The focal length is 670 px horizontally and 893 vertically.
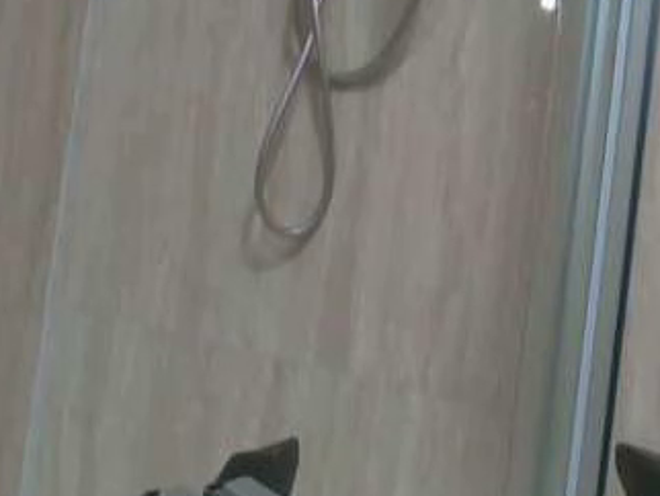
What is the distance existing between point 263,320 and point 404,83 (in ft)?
1.137

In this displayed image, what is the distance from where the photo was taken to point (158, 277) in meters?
1.076

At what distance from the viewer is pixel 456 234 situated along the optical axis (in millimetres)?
987

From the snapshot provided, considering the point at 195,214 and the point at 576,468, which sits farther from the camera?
the point at 195,214

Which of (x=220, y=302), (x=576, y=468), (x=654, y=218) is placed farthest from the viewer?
(x=220, y=302)

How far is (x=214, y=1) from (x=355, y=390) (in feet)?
1.672

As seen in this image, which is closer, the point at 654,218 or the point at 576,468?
the point at 576,468

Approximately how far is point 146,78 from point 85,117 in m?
0.108

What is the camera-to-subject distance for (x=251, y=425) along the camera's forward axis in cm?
103.2

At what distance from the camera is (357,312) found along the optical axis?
1009 millimetres

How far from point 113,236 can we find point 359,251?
1.268 feet

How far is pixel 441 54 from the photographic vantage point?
1.011m

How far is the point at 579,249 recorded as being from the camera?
22.96 inches

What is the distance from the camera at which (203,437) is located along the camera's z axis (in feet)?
3.431

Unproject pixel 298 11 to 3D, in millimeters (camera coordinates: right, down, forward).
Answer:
(-48, -278, 1060)

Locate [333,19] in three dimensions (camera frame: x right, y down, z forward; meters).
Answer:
(0.006, -0.268, 1.050)

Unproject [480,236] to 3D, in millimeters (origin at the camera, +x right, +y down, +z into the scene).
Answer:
(225, -13, 980)

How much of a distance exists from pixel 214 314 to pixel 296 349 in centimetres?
13.4

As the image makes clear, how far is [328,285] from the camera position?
1.021 meters

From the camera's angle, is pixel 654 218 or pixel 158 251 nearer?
pixel 654 218

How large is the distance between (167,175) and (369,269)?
0.338 meters

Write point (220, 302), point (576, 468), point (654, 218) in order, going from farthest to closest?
point (220, 302)
point (654, 218)
point (576, 468)

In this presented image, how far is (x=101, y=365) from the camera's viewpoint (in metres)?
1.085
